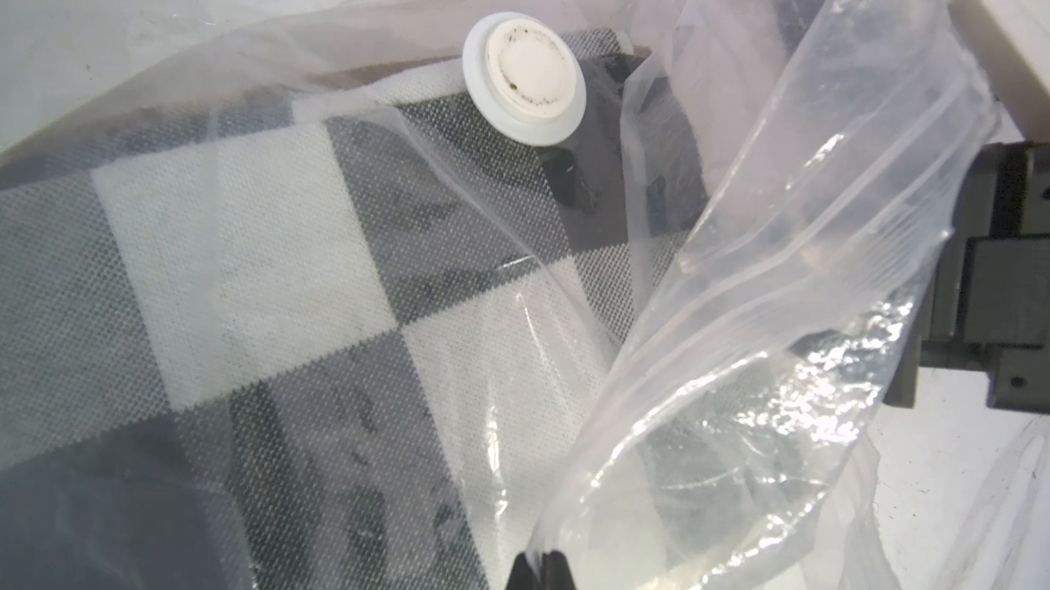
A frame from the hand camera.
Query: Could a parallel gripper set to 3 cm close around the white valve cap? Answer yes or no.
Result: no
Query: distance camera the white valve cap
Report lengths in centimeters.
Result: 17.1 cm
